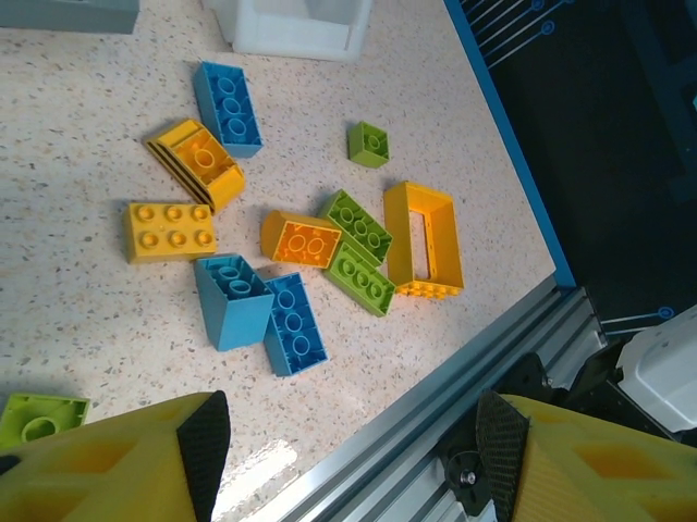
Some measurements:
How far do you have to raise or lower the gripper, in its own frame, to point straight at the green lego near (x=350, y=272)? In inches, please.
3.6 inches down
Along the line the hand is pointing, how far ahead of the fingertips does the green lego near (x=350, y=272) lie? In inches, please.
~9.2 inches
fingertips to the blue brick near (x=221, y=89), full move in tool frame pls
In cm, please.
9.5 centimetres to the left, then 4.5 centimetres up, then 25.0 centimetres forward
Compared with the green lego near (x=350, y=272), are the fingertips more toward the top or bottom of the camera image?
bottom
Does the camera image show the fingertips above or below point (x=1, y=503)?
above
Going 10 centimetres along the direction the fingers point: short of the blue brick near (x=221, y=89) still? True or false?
true
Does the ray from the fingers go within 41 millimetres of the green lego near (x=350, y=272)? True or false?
false
